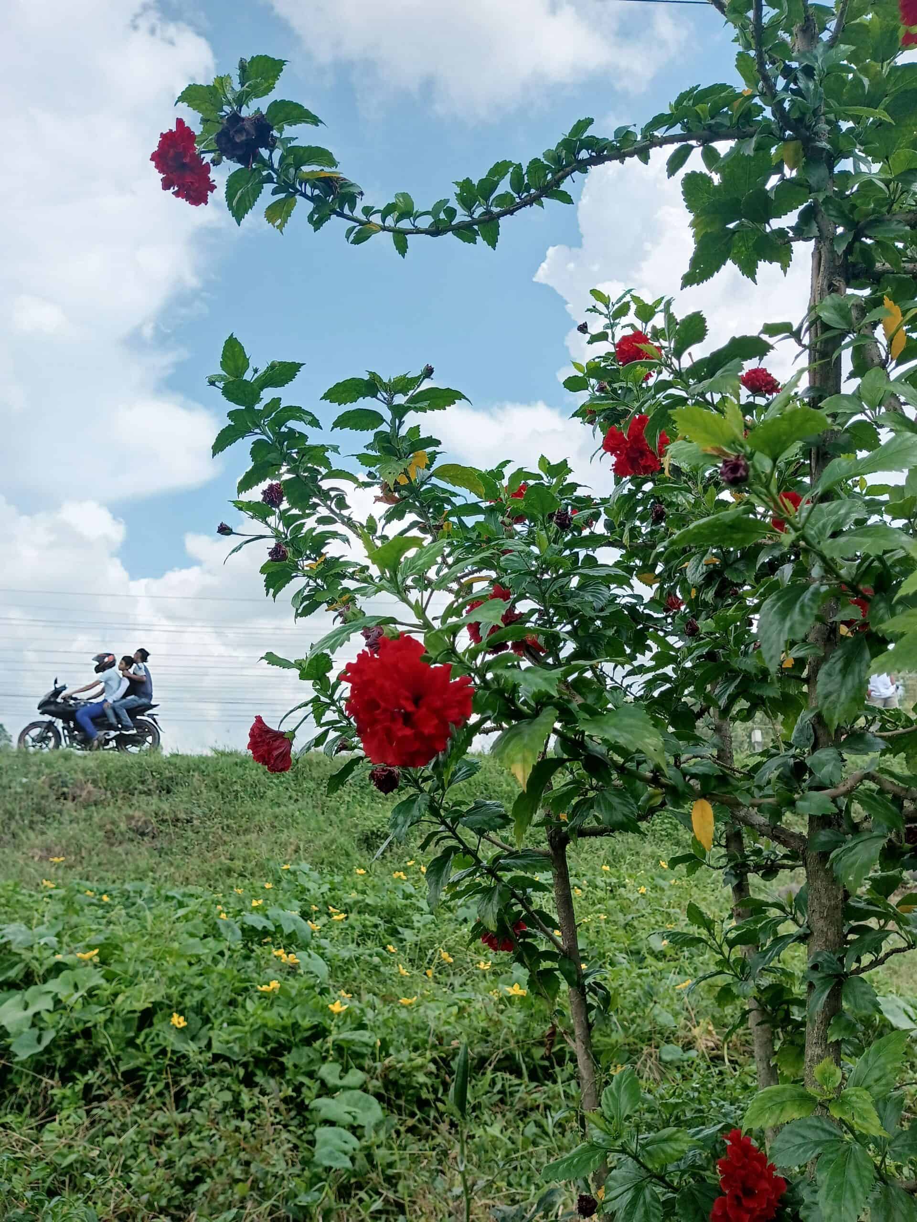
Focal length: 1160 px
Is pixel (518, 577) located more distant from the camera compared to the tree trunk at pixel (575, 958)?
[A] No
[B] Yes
A
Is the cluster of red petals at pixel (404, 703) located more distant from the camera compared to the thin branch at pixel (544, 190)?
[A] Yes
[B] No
B
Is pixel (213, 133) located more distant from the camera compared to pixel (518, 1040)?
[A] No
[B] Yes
A
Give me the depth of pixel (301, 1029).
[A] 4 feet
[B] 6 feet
B
